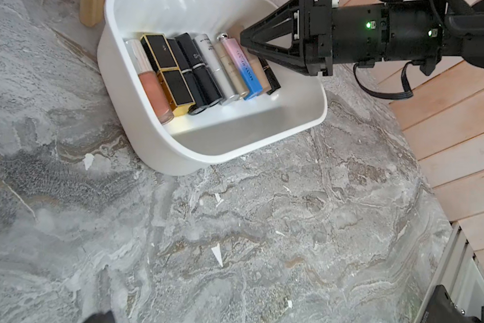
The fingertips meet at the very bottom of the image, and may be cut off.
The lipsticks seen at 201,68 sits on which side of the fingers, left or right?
left
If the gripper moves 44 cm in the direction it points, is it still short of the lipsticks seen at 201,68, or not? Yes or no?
no
